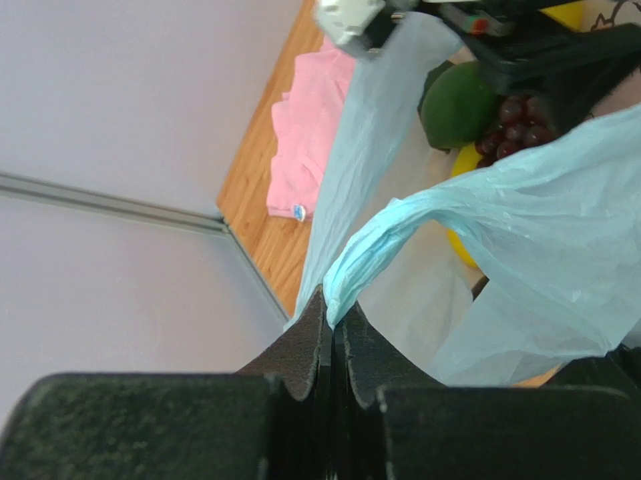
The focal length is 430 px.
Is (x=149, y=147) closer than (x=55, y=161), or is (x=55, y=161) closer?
(x=55, y=161)

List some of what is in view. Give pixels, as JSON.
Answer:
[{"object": "plastic bag", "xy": [556, 231]}, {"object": "avocado", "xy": [459, 103]}]

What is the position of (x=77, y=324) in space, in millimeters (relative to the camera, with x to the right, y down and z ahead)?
(-311, 109, 564)

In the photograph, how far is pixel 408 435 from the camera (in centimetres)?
3.2

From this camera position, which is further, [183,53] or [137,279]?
[183,53]

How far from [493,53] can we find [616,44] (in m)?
0.069

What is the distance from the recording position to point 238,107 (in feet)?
2.783

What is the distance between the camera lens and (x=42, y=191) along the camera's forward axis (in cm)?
75.6

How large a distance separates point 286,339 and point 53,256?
0.675 meters

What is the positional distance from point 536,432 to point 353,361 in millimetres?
56

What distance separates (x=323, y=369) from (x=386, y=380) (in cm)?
1.4

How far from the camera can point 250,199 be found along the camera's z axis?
32.40 inches

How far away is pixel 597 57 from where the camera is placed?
0.674 ft

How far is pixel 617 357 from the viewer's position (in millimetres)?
227

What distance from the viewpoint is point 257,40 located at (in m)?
0.795

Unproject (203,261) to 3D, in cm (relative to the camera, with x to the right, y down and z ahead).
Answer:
(-21.6, 4.1, 81.6)

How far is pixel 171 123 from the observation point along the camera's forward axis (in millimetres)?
804

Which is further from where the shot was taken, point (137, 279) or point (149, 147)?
point (149, 147)
